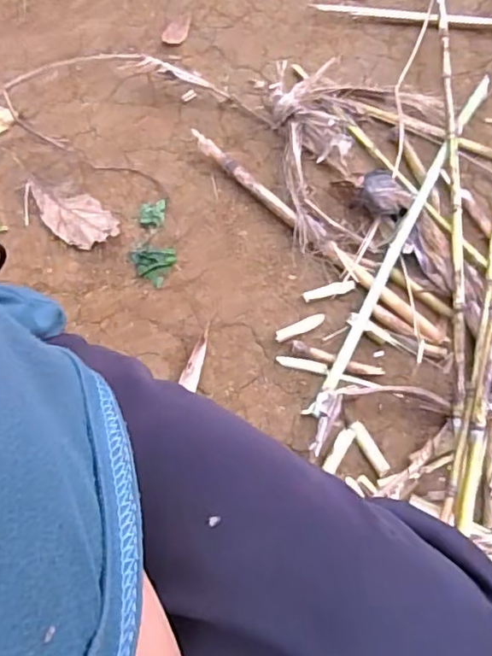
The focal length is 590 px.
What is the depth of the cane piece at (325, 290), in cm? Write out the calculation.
Endpoints: (302, 298), (356, 284)
True span ≈ 7.1 cm
Span in the image = √((356 − 302)² + (298 − 284)²) = 56 px
Depth = focal length × true span ÷ span in the image = 590 × 7.1 ÷ 56 = 74.8 cm
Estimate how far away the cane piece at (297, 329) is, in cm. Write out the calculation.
Endpoints: (274, 339), (325, 316)
True span ≈ 6.9 cm
Span in the image = √((325 − 274)² + (339 − 316)²) = 56 px
Depth = focal length × true span ÷ span in the image = 590 × 6.9 ÷ 56 = 72.7 cm
